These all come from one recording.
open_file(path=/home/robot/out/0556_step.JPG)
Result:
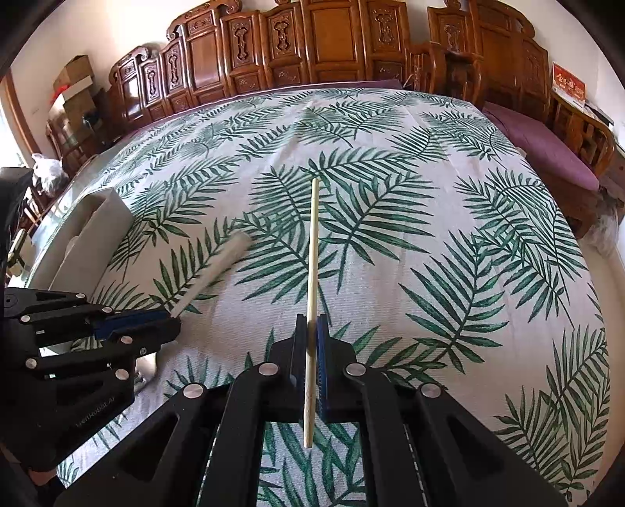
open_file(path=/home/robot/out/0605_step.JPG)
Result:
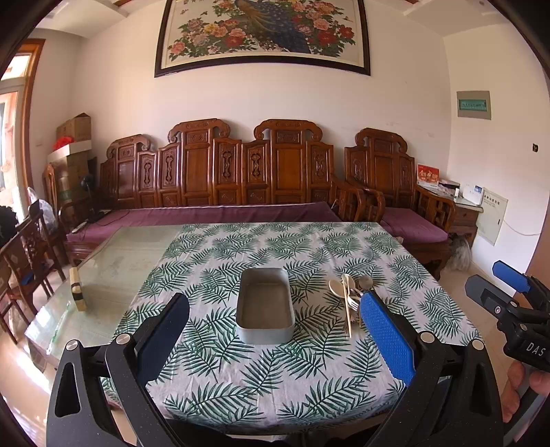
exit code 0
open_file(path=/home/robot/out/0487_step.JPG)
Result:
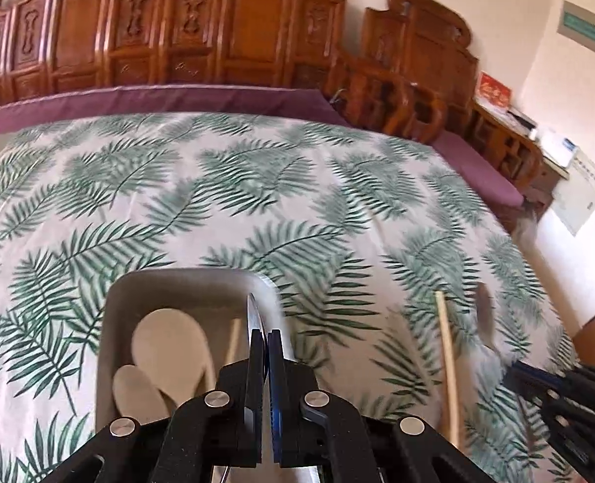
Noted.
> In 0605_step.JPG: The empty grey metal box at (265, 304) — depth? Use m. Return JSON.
{"result_m": 0.50}
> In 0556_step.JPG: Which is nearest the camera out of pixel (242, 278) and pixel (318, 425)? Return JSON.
{"result": "pixel (318, 425)"}
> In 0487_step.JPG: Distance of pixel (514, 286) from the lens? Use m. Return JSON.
{"result_m": 0.39}
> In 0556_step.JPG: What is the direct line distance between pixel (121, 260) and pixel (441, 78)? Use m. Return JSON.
{"result_m": 0.72}
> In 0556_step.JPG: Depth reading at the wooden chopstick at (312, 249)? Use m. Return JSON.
{"result_m": 0.15}
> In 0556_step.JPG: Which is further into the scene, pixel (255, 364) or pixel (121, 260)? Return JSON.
{"result": "pixel (121, 260)"}
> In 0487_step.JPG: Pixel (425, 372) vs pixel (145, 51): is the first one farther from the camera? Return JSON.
{"result": false}
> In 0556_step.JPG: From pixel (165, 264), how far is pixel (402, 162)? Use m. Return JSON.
{"result_m": 0.25}
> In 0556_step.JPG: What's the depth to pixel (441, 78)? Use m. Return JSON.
{"result_m": 0.39}
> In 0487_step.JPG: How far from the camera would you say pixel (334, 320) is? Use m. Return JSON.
{"result_m": 0.27}
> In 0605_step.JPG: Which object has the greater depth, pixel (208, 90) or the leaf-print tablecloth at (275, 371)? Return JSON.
{"result": "pixel (208, 90)"}
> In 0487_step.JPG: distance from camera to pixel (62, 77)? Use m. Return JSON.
{"result_m": 0.79}
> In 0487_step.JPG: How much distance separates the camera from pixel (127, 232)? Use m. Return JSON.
{"result_m": 0.28}
